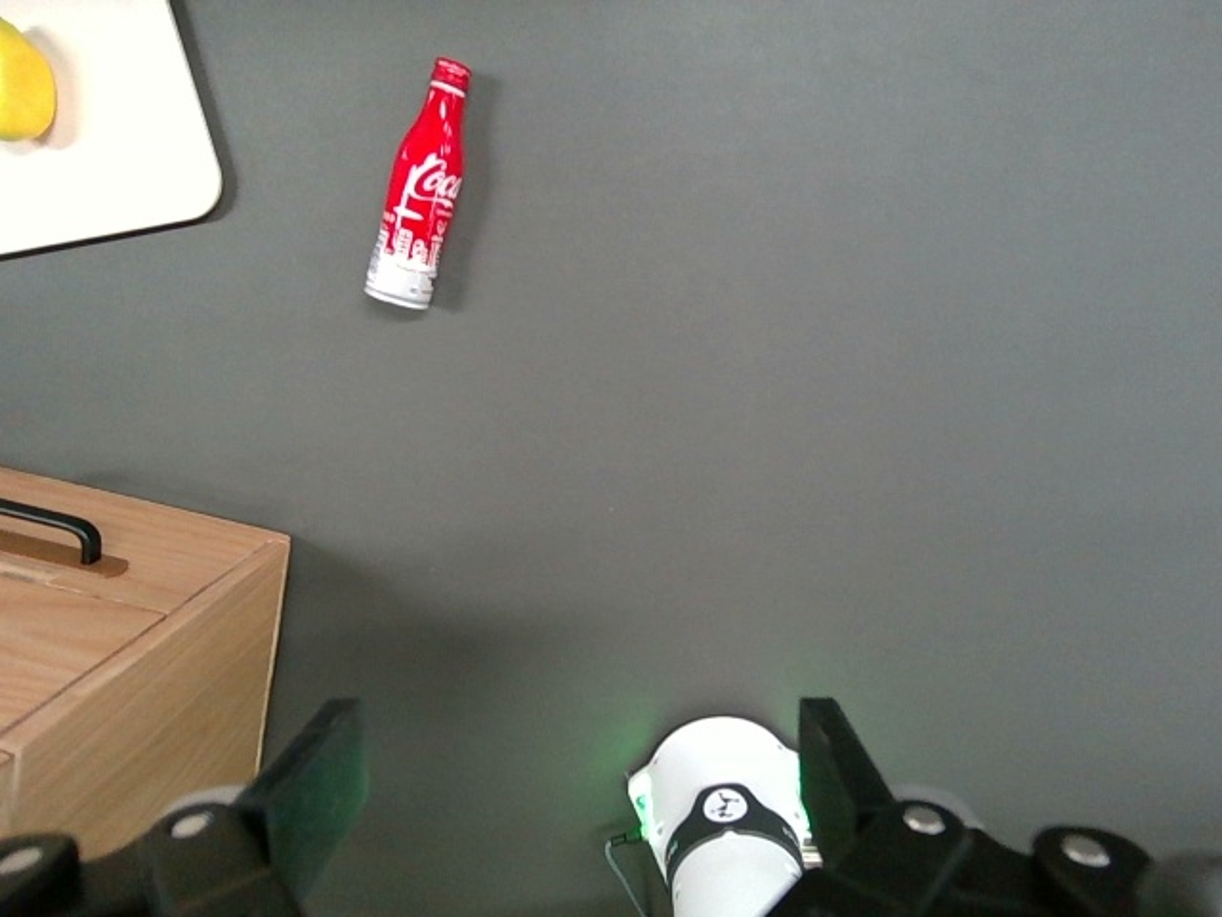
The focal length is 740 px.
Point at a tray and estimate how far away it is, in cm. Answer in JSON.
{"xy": [115, 182], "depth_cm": 60.0}
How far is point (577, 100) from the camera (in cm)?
57.9
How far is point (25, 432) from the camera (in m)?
0.650
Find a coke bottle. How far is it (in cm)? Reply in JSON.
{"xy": [421, 182], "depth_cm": 54.2}
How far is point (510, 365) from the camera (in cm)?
62.7
